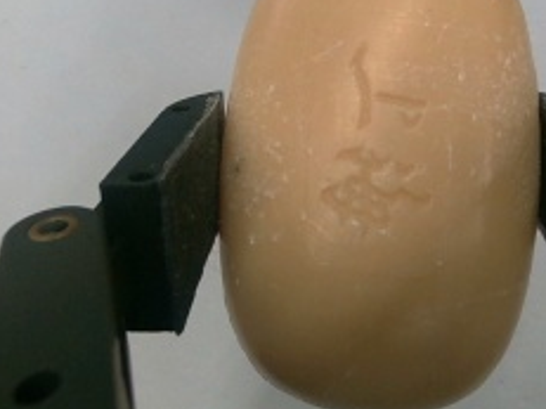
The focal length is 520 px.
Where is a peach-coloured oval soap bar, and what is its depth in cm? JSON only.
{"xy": [379, 169], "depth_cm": 7.9}
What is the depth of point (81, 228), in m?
0.07
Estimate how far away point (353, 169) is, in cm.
7.9
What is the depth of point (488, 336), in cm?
8.5
